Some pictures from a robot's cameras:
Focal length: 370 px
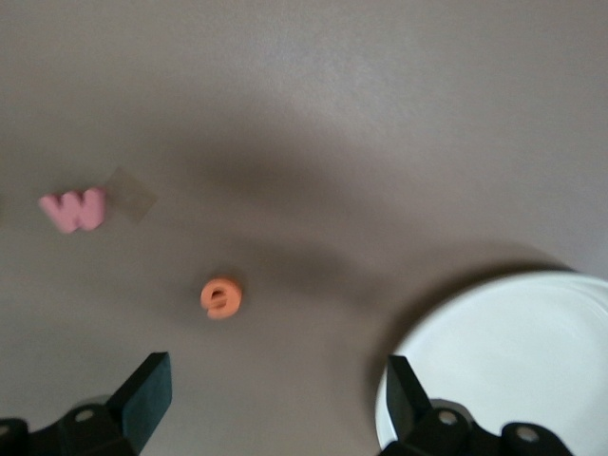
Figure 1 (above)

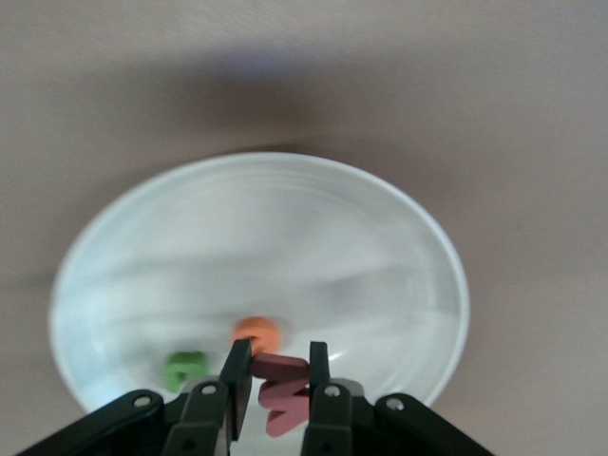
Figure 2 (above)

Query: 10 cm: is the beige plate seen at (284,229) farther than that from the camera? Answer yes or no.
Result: Yes.
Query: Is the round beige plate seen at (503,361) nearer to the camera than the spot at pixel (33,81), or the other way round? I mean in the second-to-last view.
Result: The spot at pixel (33,81).
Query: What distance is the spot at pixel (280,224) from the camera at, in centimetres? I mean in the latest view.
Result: 18 cm.
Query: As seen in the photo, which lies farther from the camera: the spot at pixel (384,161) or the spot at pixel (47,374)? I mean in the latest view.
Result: The spot at pixel (47,374).
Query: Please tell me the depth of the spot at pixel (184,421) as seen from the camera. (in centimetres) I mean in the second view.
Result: 10 cm.
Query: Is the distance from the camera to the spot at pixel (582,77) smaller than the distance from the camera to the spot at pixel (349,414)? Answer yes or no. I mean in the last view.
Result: No.
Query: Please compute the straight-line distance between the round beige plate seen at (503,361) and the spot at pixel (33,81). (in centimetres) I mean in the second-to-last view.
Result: 35 cm.
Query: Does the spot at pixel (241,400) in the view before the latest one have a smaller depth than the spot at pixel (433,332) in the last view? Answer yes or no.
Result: No.
